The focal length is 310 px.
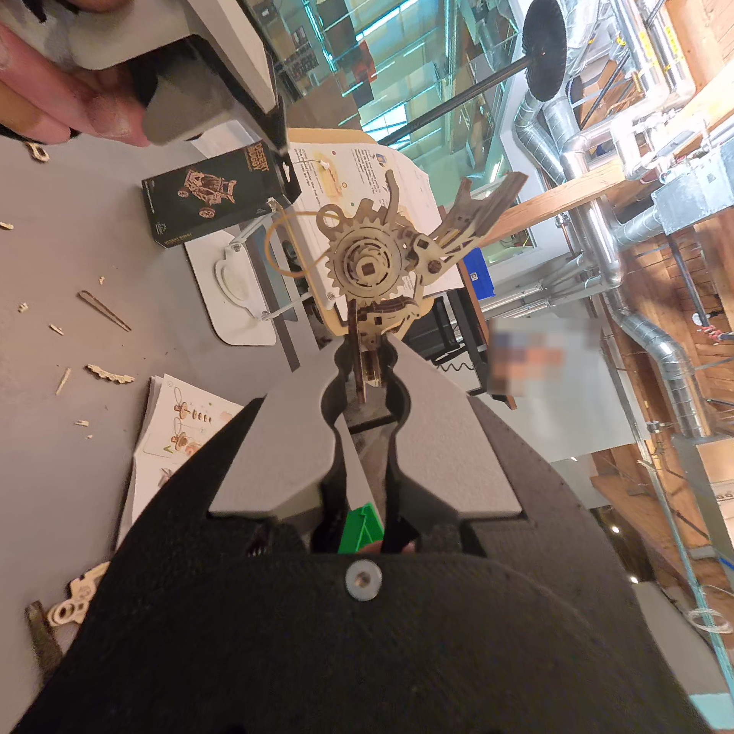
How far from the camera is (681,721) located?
4.0 cm

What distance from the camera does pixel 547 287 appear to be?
13.396ft

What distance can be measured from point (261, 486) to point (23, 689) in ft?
0.918

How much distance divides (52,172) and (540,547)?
0.495 meters

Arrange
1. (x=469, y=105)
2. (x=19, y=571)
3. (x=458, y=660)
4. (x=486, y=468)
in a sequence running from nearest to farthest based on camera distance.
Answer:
(x=458, y=660) → (x=486, y=468) → (x=19, y=571) → (x=469, y=105)

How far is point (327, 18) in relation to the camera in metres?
4.015

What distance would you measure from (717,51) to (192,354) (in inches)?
156.45

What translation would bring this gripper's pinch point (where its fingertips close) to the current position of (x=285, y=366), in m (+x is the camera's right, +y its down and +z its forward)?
(-0.164, 0.014, 0.464)

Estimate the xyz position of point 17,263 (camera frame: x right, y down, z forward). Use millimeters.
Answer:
(-296, -88, 261)

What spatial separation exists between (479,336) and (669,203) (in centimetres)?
159.1

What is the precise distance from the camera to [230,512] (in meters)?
0.063

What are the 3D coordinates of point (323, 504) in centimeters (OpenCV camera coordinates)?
(-1.0, 3.2, 7.1)

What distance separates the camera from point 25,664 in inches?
7.55

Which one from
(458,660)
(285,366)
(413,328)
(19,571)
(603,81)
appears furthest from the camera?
(603,81)

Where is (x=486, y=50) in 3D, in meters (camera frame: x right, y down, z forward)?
(1.431, -3.781, 3.676)

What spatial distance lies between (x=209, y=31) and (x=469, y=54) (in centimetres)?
594.6

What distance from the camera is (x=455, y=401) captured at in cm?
9.3

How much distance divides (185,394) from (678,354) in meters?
3.711

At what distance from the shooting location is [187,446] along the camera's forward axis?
33.9 centimetres

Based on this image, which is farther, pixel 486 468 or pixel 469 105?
pixel 469 105

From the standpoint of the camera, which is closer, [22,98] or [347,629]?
[347,629]

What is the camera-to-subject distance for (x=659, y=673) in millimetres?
44

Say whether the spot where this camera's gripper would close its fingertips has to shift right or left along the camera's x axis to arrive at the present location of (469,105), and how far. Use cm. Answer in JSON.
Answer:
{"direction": "right", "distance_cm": 134.0}

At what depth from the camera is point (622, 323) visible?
10.327 feet

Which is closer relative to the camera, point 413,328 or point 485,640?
point 485,640

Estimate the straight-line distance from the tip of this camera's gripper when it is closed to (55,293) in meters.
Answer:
0.315

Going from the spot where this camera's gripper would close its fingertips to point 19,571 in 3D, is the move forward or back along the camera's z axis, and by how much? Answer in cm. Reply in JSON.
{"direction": "forward", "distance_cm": 5.0}
